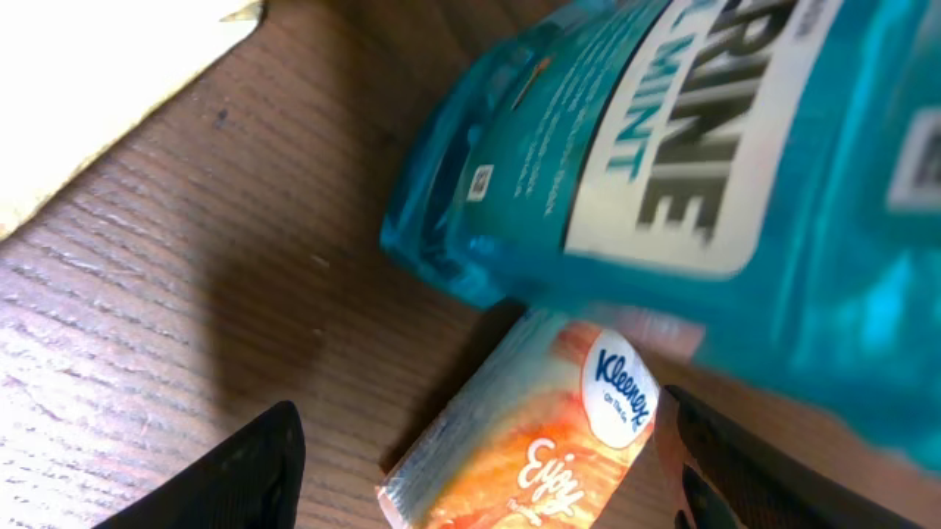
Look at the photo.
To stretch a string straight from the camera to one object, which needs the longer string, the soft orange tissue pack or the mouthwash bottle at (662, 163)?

the soft orange tissue pack

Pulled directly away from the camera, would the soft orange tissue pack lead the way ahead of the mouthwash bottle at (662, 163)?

yes

